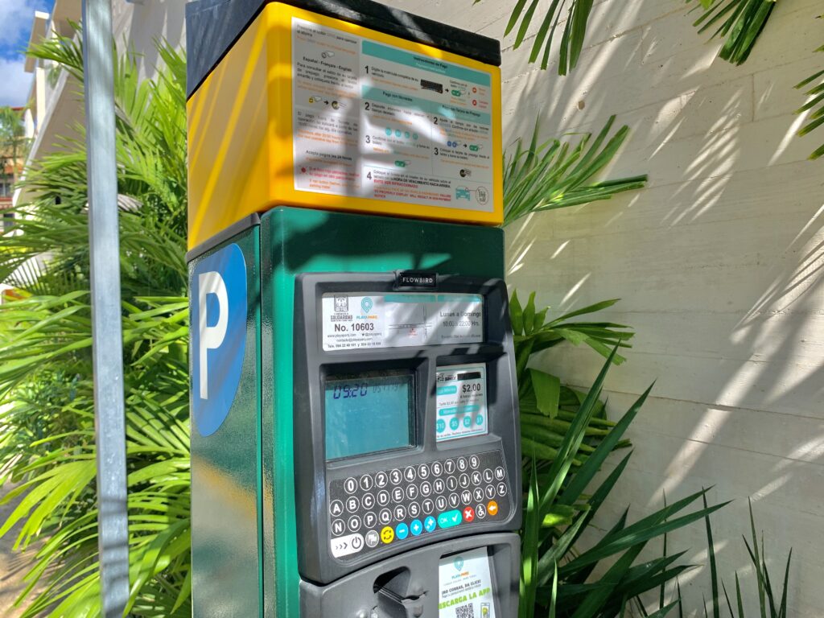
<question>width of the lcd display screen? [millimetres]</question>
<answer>about 111 mm</answer>
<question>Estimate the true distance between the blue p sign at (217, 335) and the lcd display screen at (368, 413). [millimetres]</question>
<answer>about 252 mm</answer>
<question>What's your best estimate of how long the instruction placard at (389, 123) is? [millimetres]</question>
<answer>about 264 mm</answer>
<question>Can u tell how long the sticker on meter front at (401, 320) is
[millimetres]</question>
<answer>about 187 mm</answer>
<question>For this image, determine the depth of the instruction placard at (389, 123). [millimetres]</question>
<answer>about 1004 mm</answer>
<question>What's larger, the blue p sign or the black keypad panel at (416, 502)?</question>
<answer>the blue p sign</answer>
